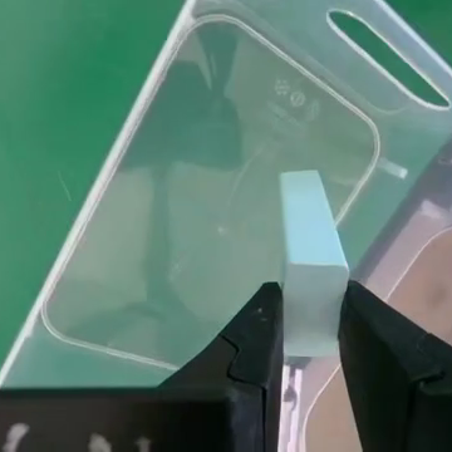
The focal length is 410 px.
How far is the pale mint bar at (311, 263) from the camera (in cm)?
9.3
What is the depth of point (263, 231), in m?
0.22
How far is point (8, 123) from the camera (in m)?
0.16
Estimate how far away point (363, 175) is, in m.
0.23
